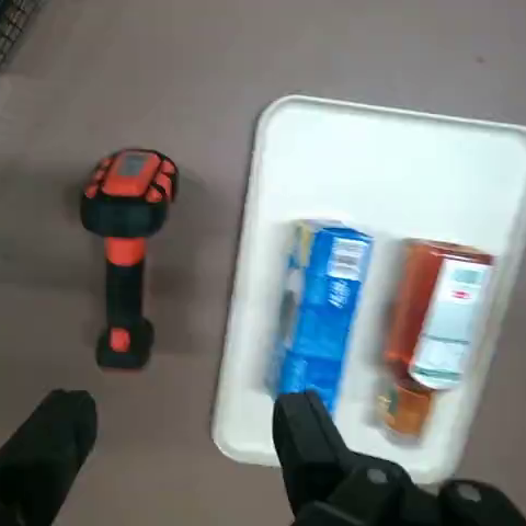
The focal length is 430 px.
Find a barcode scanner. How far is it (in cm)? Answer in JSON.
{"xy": [129, 192], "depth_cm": 32.7}
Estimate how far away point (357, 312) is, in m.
0.426
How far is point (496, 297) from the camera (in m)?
0.419
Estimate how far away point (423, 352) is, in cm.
37.4
